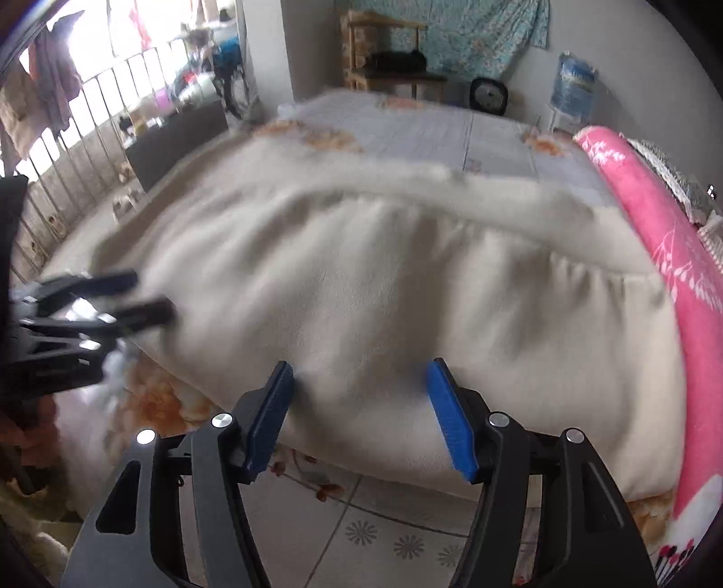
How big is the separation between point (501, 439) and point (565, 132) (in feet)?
6.010

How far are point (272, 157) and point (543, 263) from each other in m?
0.238

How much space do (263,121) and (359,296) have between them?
190.8cm

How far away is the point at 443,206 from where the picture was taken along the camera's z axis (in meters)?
0.179

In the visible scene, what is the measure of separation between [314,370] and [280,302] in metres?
0.041

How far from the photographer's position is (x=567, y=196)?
175mm

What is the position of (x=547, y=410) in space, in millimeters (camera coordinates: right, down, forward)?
(90, 52, 102)

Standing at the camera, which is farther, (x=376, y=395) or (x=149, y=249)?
(x=149, y=249)

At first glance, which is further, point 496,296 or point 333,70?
point 333,70

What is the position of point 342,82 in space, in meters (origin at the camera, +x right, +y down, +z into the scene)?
(-0.105, -1.447, 1.441)

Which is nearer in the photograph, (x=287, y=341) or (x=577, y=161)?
(x=287, y=341)

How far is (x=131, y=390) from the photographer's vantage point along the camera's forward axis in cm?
14.2

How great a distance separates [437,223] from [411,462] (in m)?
0.129

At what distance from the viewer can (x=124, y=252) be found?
19.3cm

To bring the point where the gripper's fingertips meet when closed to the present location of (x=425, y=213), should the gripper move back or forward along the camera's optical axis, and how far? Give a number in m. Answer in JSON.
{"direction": "forward", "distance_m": 0.032}

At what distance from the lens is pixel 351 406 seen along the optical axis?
0.367ft

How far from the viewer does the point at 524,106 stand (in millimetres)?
1216

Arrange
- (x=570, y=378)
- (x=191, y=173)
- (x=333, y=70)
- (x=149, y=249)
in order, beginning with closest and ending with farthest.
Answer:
1. (x=570, y=378)
2. (x=149, y=249)
3. (x=191, y=173)
4. (x=333, y=70)

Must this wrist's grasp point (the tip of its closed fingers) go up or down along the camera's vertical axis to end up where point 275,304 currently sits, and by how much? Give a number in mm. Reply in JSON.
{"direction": "up", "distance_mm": 34}

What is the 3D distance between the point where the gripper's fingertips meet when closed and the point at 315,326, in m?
0.032

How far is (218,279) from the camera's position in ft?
0.483

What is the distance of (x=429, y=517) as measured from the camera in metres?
0.103

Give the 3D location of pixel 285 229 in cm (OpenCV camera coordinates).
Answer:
(-4.3, -4.2, 15.9)

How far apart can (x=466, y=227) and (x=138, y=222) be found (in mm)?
295

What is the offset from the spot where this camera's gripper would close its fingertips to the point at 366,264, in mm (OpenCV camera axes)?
(3, -55, 12)

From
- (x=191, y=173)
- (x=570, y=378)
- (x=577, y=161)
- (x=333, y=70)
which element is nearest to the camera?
(x=570, y=378)

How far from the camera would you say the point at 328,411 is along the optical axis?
0.111 m
